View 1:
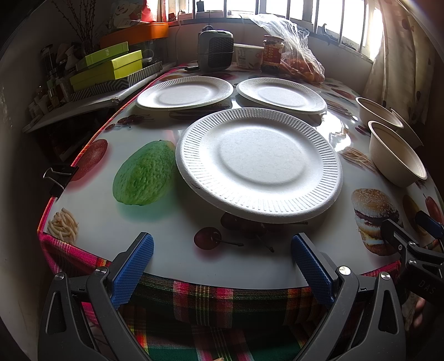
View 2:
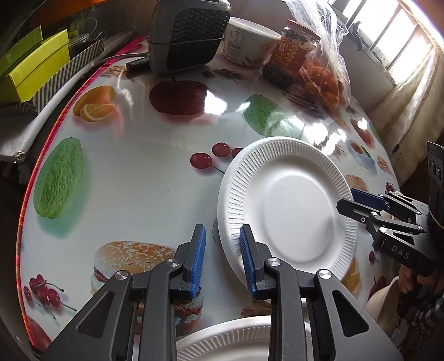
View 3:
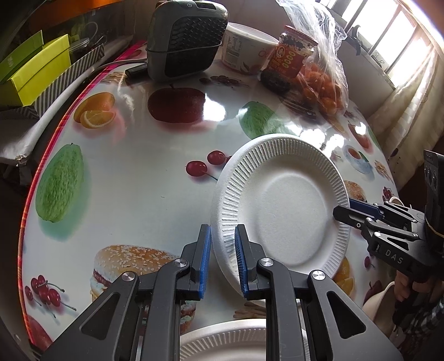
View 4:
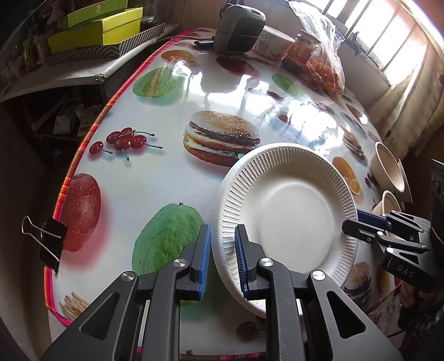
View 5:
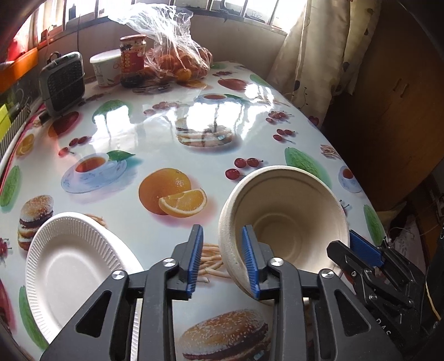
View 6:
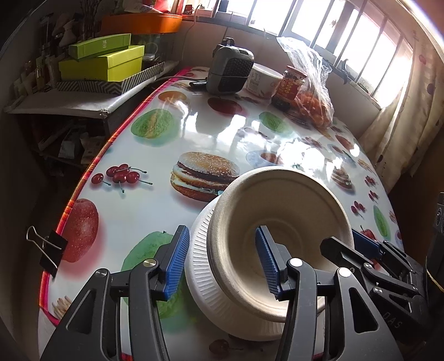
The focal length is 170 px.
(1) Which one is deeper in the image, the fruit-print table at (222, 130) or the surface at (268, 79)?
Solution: the surface at (268, 79)
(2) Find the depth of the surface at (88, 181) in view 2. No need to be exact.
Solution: 12 cm
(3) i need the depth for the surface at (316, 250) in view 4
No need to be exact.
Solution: 15 cm
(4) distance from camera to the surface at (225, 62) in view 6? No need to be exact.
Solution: 31 cm
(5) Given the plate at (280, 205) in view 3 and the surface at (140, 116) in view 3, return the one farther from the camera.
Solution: the surface at (140, 116) in view 3
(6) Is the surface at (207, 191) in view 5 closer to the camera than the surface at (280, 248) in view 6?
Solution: no
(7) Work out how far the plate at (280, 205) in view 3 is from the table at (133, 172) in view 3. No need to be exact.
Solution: 14 cm
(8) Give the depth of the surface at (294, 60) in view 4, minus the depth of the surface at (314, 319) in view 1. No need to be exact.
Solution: 25 cm
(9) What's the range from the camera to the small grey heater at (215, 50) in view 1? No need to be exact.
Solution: 36 cm
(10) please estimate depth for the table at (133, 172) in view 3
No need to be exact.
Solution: 15 cm
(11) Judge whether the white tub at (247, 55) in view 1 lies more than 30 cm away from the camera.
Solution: yes
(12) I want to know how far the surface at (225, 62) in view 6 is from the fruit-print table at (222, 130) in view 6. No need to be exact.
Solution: 17 cm
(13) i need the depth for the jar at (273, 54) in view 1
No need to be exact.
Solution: 39 cm
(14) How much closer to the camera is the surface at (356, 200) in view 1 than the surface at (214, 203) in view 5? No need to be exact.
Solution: 7 cm
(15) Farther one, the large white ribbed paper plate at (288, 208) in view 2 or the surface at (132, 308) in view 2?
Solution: the large white ribbed paper plate at (288, 208) in view 2
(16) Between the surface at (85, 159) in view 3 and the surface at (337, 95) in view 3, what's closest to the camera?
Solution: the surface at (85, 159) in view 3
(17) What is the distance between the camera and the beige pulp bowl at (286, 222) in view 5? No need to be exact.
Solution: 18 cm
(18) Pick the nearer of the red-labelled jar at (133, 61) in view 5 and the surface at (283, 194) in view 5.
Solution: the surface at (283, 194) in view 5
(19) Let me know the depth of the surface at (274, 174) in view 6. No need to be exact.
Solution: 15 cm
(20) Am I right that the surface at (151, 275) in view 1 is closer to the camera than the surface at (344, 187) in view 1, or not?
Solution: yes
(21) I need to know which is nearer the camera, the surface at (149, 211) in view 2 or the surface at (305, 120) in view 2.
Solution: the surface at (149, 211) in view 2
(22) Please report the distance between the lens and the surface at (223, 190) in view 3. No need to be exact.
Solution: 13 cm
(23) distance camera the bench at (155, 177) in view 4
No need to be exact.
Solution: 15 cm
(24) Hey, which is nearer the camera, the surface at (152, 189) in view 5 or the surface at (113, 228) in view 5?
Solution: the surface at (113, 228) in view 5
